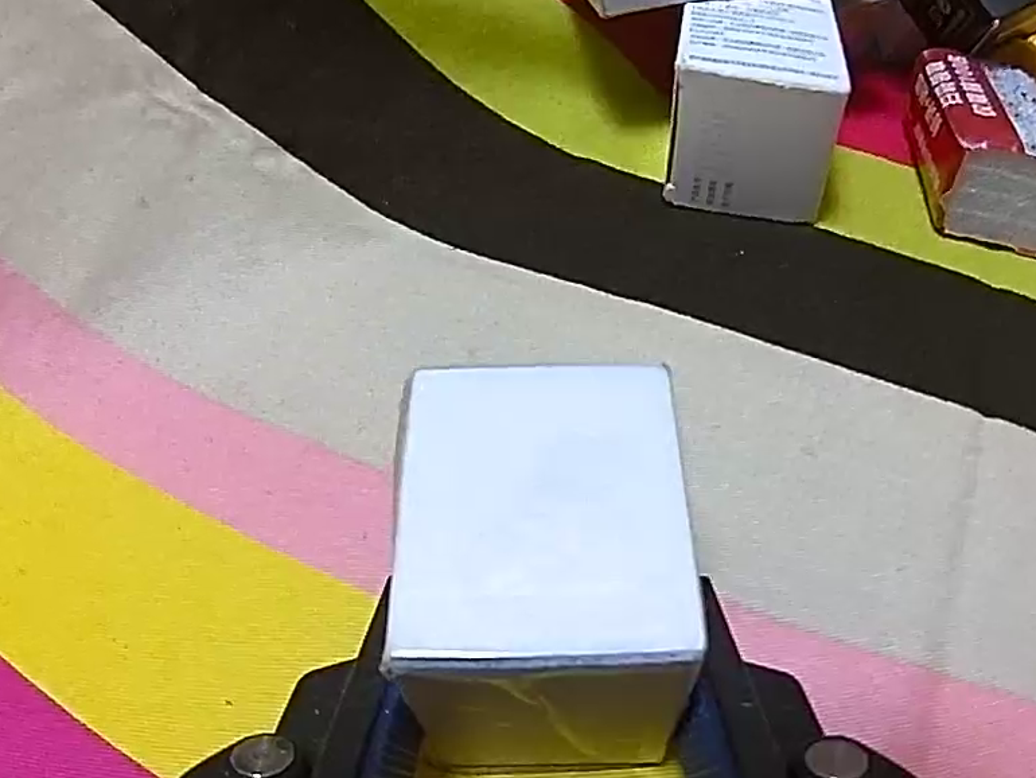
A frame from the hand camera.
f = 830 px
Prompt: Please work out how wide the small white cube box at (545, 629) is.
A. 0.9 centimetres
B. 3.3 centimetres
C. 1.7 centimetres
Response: B. 3.3 centimetres

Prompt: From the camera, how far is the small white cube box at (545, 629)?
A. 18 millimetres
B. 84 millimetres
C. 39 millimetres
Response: B. 84 millimetres

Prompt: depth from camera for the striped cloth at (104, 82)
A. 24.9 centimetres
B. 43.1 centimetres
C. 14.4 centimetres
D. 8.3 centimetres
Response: C. 14.4 centimetres

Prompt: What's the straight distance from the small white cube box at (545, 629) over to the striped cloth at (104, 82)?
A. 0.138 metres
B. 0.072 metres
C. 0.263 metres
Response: A. 0.138 metres

